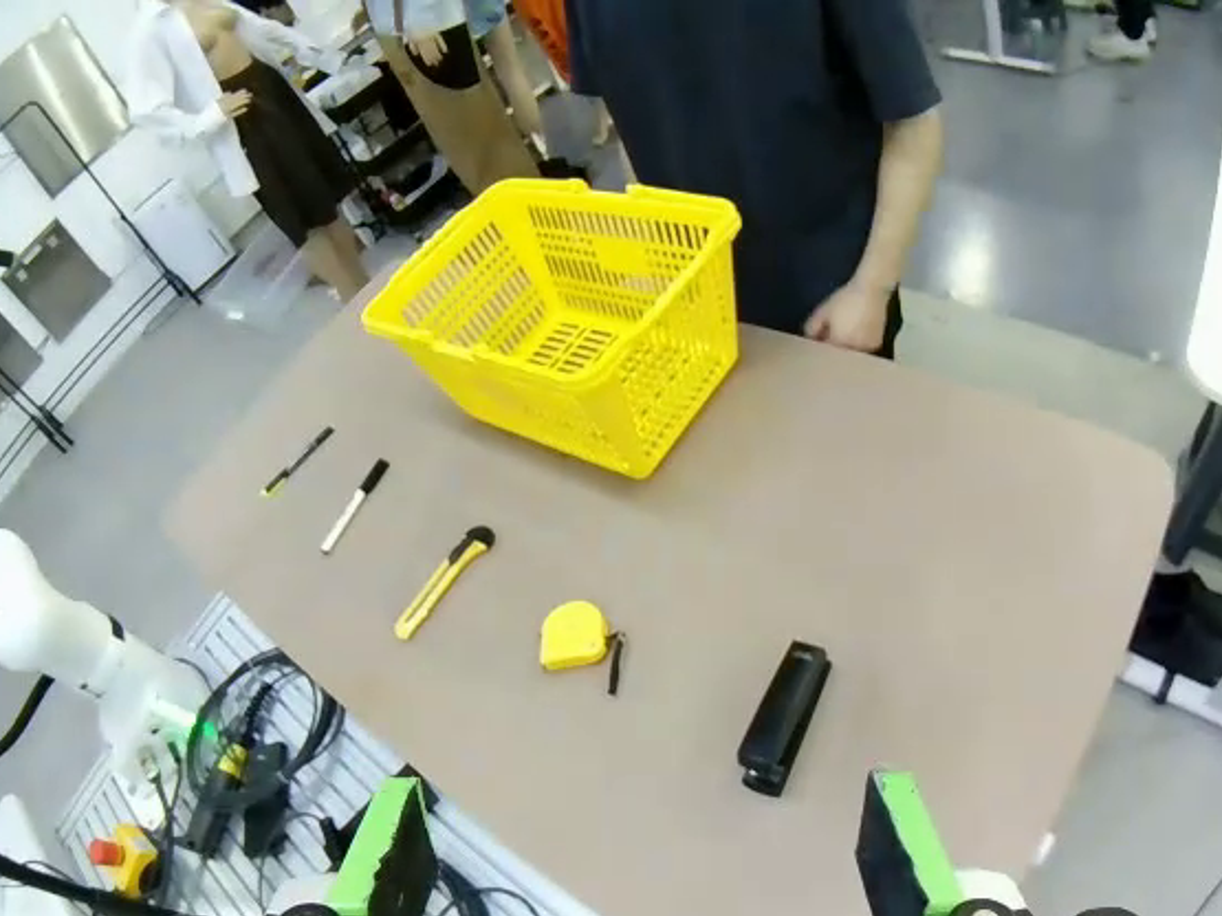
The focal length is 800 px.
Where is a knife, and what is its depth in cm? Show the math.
Location: (443, 582)
Edges: (397, 632), (489, 529)
Span in pixels = sqrt((489 - 397)**2 + (632 - 529)**2) = 138 px
Physical span ~ 14.4 cm
Depth = focal length * physical span / span in pixels = 800 * 14.4 / 138 = 83.5 cm
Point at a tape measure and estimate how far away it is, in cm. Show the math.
Location: (577, 637)
Edges: (541, 626), (620, 655)
Span in pixels = sqrt((620 - 541)**2 + (655 - 626)**2) = 84 px
Physical span ~ 7.5 cm
Depth = focal length * physical span / span in pixels = 800 * 7.5 / 84 = 71.4 cm
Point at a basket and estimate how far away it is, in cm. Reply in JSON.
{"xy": [670, 386], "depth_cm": 74.3}
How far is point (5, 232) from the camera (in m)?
3.068
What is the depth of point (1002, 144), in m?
2.401
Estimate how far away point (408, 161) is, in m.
3.098
